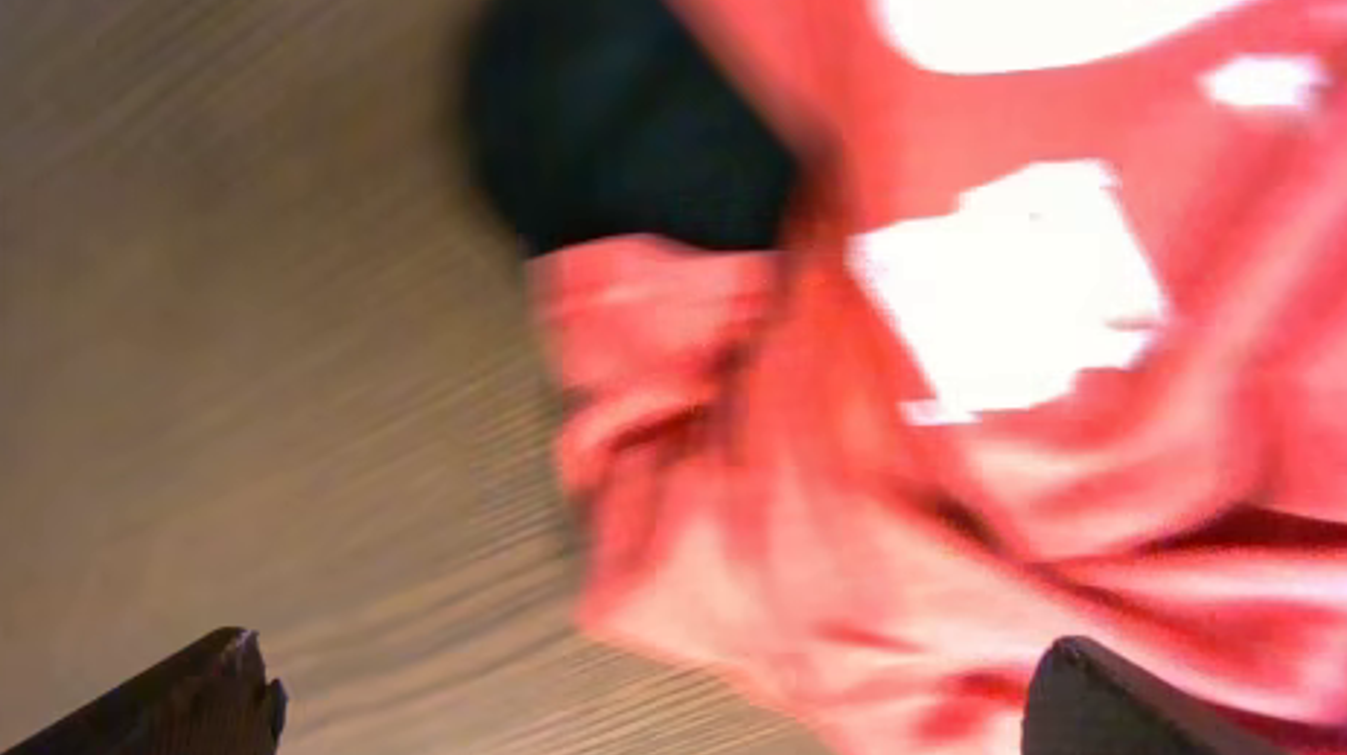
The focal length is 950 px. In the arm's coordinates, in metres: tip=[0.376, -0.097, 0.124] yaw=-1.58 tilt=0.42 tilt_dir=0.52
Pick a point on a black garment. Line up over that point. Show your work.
Black garment: pixel (619, 144)
Spot straight below the gripper: (762, 473)
Offset right in the image ~ -0.036 m
Offset up in the image ~ 0.070 m
Image right, in the arm's axes = (cos(yaw), sin(yaw)) = (cos(-1.58), sin(-1.58)) = (-0.009, -1.000)
Image up, in the arm's axes = (-sin(yaw), cos(yaw)) = (1.000, -0.009)
Move = offset right * image right + offset up * image up = -0.036 * (-0.009, -1.000) + 0.070 * (1.000, -0.009) = (0.070, 0.035) m
New position = tip + move = (0.376, -0.097) + (0.070, 0.035) = (0.446, -0.062) m
Length of the move = sqrt(0.070**2 + 0.035**2) = 0.078 m
Lined up already (within 0.02 m)? 0.078 >= 0.02, so no
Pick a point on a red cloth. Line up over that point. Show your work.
Red cloth: pixel (1281, 508)
Spot straight below the gripper: (762, 473)
Offset right in the image ~ 0.098 m
Offset up in the image ~ -0.003 m
Image right, in the arm's axes = (cos(yaw), sin(yaw)) = (cos(-1.58), sin(-1.58)) = (-0.009, -1.000)
Image up, in the arm's axes = (-sin(yaw), cos(yaw)) = (1.000, -0.009)
Move = offset right * image right + offset up * image up = 0.098 * (-0.009, -1.000) + (-0.003) * (1.000, -0.009) = (-0.004, -0.098) m
New position = tip + move = (0.376, -0.097) + (-0.004, -0.098) = (0.372, -0.195) m
Length of the move = sqrt((-0.004)**2 + (-0.098)**2) = 0.098 m
Lined up already (within 0.02 m)? 0.098 >= 0.02, so no
